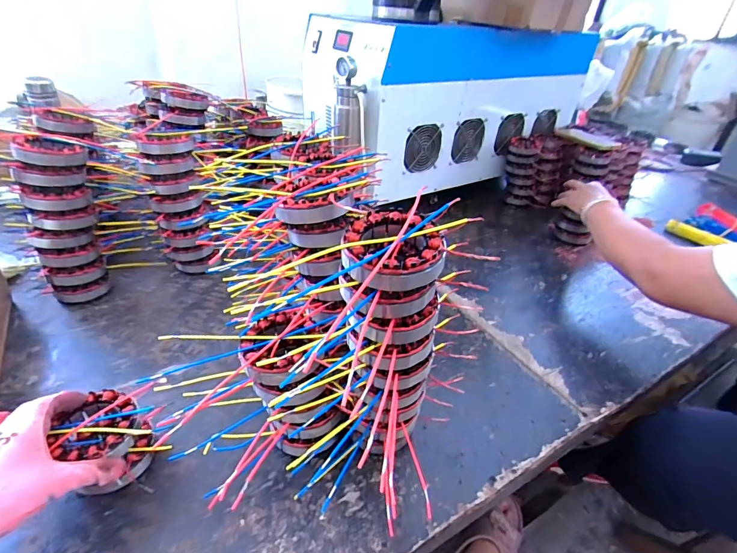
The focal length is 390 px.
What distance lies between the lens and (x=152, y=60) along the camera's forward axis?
185.4 cm

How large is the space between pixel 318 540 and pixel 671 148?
1.934 metres

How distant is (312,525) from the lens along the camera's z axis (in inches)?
16.10

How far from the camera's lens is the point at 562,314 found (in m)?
0.742

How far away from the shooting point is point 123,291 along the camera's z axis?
2.300 ft

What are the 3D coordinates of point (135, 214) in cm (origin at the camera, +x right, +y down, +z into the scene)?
(-41.0, -10.9, 68.8)

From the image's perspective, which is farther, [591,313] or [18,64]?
[18,64]

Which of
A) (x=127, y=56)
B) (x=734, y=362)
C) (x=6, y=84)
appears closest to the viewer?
(x=734, y=362)

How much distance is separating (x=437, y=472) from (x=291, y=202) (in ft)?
1.167

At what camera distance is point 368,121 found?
0.860 metres

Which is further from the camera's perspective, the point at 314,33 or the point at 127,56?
the point at 127,56

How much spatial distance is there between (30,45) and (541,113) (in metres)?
1.951

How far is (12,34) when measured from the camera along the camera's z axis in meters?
1.505

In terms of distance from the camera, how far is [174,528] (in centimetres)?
39.6

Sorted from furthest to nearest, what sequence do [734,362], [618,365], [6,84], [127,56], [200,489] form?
[127,56] → [6,84] → [734,362] → [618,365] → [200,489]

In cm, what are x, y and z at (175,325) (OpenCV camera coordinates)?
(-31.4, 8.0, 63.6)

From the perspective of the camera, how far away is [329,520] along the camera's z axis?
1.359 feet

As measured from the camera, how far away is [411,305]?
33.8 centimetres

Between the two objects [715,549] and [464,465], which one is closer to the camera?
[464,465]

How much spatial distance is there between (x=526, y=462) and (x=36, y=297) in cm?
79.3

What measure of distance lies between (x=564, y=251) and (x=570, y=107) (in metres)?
0.518

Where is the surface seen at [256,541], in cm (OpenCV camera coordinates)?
(-11.2, 26.7, 39.4)

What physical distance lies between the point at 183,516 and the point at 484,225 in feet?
2.923
